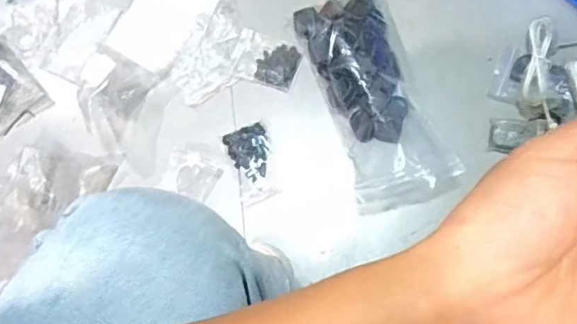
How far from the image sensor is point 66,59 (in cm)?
73.1

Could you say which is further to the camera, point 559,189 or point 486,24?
point 486,24

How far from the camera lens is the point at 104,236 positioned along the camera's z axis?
0.723ft

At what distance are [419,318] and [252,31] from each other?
2.039ft

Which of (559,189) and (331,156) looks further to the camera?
(331,156)

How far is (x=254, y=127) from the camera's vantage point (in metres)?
0.693

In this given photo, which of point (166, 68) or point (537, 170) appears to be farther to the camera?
point (166, 68)

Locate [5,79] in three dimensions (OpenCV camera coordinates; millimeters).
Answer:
(-389, -113, 734)

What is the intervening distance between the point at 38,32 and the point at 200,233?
638 mm

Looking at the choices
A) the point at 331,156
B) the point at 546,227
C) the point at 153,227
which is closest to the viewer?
the point at 546,227

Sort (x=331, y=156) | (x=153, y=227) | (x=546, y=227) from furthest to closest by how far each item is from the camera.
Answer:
(x=331, y=156) > (x=153, y=227) > (x=546, y=227)

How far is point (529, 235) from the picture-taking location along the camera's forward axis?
0.152 metres

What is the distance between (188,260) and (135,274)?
0.022 metres

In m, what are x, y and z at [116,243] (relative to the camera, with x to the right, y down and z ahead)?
(-0.071, 0.034, 0.218)

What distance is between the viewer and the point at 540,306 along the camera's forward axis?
154 mm

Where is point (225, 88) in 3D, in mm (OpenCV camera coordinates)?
(-85, -99, 710)

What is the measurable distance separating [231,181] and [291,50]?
0.198 meters

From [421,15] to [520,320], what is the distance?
0.614 meters

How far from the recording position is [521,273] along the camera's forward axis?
15.3 centimetres

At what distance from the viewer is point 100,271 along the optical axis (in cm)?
21.1

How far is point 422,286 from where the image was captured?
0.516 feet

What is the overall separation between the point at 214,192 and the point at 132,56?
228mm

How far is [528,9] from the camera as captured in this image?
27.12 inches
